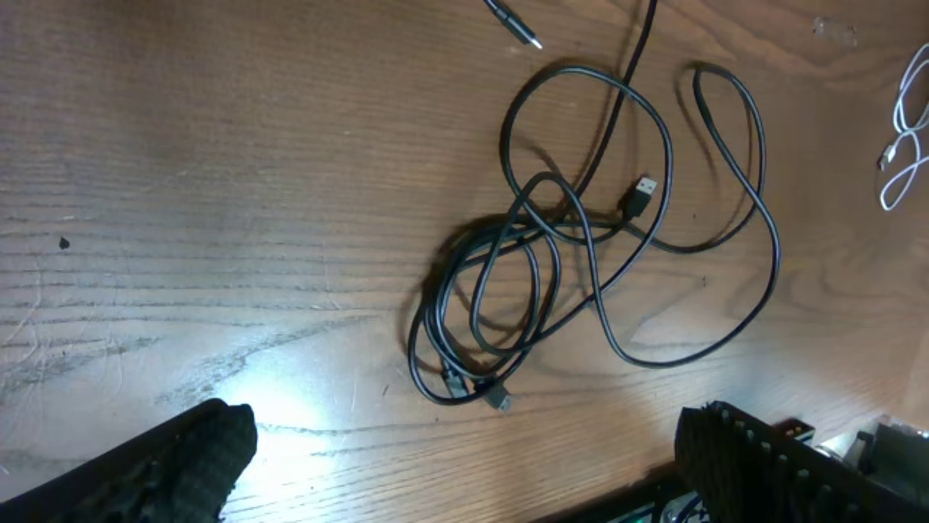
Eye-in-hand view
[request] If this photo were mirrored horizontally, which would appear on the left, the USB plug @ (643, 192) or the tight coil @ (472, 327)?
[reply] The USB plug
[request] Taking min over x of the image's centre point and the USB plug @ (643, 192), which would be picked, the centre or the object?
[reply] The centre
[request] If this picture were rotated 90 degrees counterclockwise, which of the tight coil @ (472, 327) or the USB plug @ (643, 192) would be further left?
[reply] The USB plug
